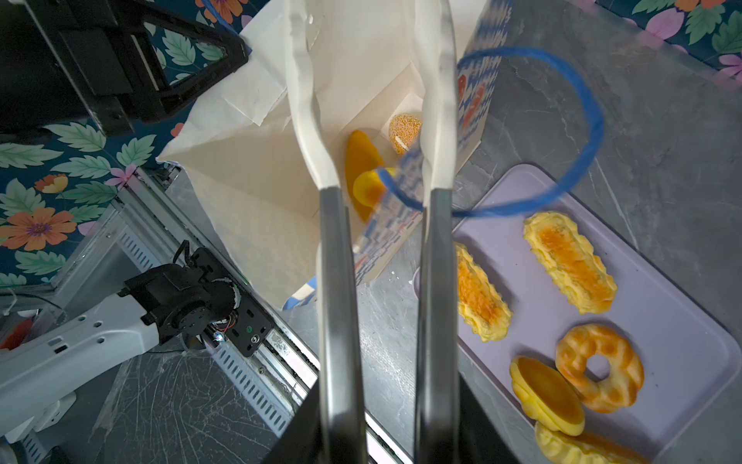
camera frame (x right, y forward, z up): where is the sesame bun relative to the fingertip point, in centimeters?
(2.6, 28.3, 18.0)

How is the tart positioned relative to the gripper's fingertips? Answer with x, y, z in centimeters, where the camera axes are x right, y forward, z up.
(20.1, 23.2, -15.2)

